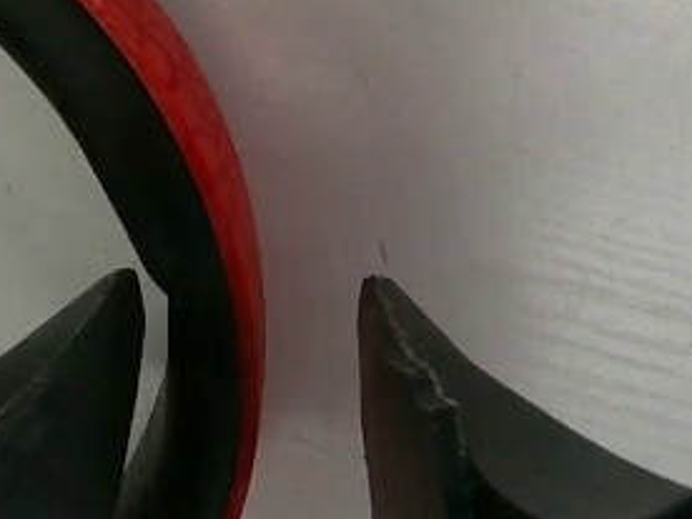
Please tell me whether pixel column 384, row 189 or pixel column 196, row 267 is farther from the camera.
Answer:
pixel column 384, row 189
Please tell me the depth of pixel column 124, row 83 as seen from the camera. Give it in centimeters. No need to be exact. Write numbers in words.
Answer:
eleven centimetres
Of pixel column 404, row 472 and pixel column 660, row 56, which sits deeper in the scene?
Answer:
pixel column 660, row 56
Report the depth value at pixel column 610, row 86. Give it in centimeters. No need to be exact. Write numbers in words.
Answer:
fifteen centimetres
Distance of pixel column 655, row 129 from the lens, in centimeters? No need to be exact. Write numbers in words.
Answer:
fifteen centimetres
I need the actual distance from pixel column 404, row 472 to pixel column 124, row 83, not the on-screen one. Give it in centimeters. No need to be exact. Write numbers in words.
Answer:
five centimetres
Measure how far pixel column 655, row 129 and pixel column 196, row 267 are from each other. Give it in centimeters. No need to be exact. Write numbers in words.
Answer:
eight centimetres
